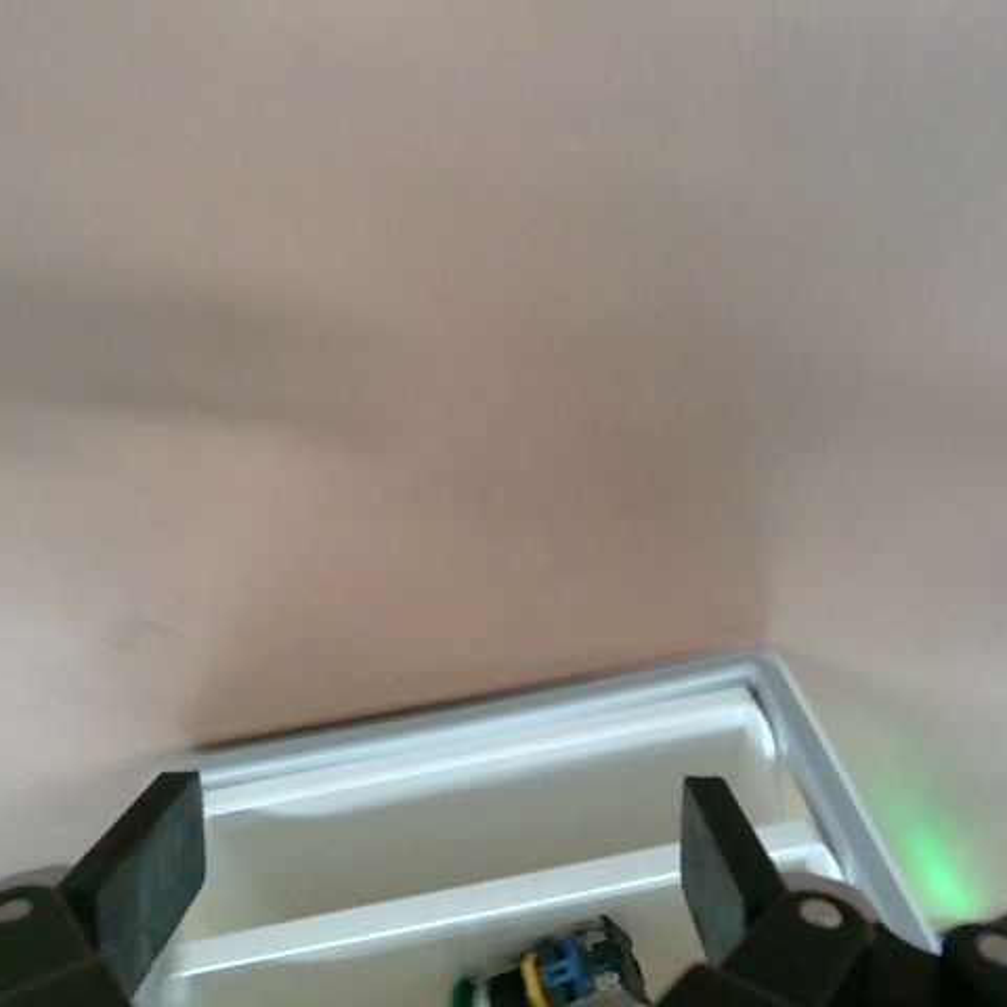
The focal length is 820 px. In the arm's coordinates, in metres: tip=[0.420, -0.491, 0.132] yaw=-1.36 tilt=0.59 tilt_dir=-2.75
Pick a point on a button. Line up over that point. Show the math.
Button: at (561, 974)
Going straight down, the gripper lands at: (407, 437)
Gap right in the picture ≈ 0.041 m
Gap up in the picture ≈ -0.201 m
Picture right, in the arm's axes = (cos(yaw), sin(yaw)) = (cos(-1.36), sin(-1.36)) = (0.209, -0.978)
Picture up, in the arm's axes = (-sin(yaw), cos(yaw)) = (0.978, 0.209)
Move = gap right × picture right + gap up × picture up = 0.041 × (0.209, -0.978) + (-0.201) × (0.978, 0.209) = (-0.188, -0.082) m
Target = tip + move = (0.420, -0.491) + (-0.188, -0.082) = (0.232, -0.573) m
Distance to move = √((-0.188)² + (-0.082)²) = 0.205 m
Lined up before moving (within 0.02 m)? 0.205 ≥ 0.02, so no
